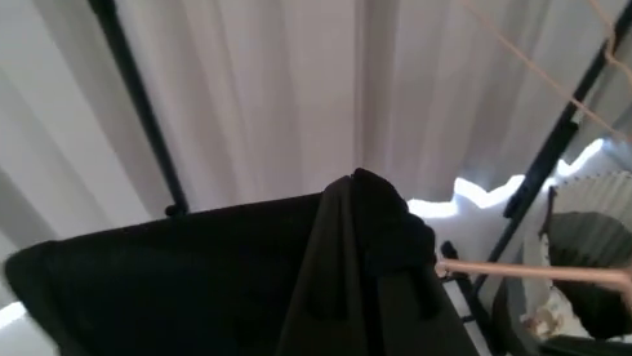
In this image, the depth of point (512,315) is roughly 108.7 cm.
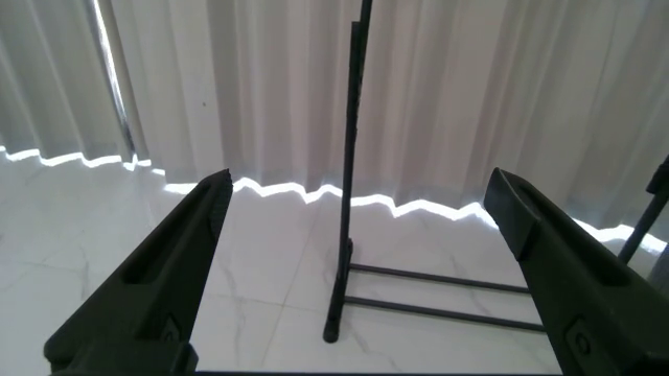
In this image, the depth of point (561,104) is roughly 111.9 cm.
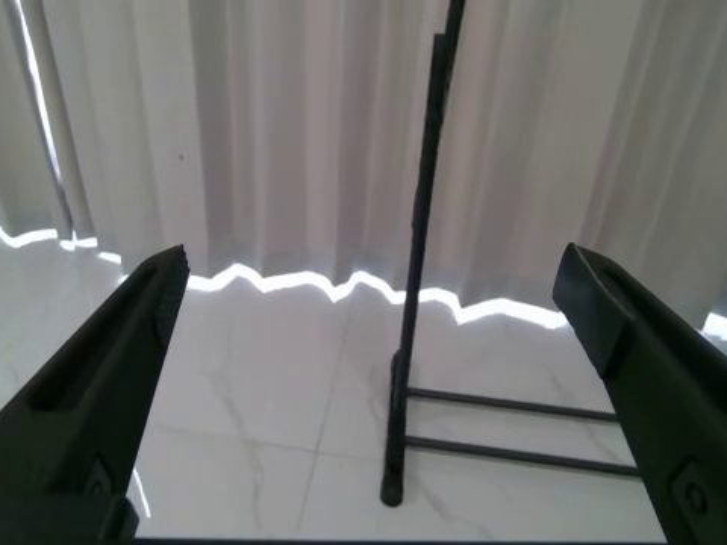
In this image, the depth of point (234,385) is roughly 110.3 cm.
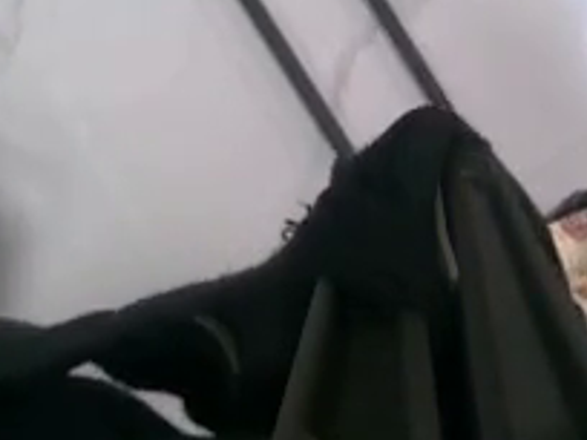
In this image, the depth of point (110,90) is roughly 94.7 cm.
